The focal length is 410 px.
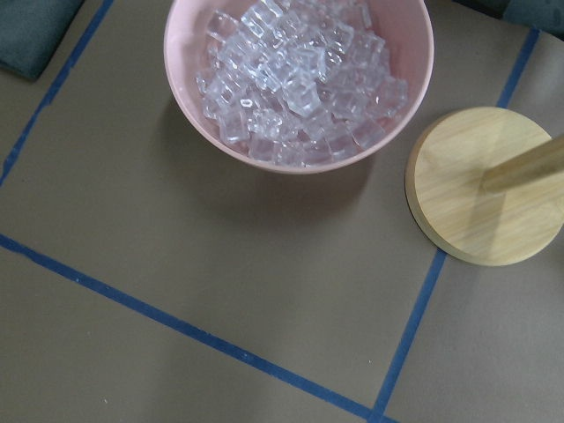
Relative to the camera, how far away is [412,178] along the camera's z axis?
1.228ft

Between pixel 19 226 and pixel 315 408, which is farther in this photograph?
pixel 19 226

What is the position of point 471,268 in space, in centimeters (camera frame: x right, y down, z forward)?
(17.2, 5.3, 37.1)

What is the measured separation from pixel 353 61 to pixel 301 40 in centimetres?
4.8

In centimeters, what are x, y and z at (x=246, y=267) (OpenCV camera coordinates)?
(-3.3, 5.2, 36.9)

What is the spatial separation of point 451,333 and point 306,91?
0.247m

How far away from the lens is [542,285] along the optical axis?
370 mm

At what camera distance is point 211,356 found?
0.355 metres

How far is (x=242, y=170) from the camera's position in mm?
385

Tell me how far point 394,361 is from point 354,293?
6.7 centimetres

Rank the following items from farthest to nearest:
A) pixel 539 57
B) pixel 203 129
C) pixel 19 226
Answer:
pixel 539 57 > pixel 19 226 > pixel 203 129

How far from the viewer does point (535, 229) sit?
0.367 metres

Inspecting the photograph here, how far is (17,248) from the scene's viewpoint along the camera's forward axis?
0.369 meters

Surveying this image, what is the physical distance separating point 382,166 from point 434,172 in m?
0.046

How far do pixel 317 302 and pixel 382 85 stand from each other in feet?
0.641

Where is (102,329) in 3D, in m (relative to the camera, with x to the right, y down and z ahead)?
(-0.159, 0.105, 0.358)

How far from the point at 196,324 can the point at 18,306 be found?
0.520 ft

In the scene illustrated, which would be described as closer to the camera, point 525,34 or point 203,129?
point 203,129

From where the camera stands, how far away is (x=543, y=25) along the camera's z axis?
412 mm

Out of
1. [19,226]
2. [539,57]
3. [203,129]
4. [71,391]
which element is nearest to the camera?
[203,129]

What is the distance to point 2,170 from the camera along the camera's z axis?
38.2 cm

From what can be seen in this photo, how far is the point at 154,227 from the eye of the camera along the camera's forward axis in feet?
1.227

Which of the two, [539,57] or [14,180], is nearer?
[14,180]
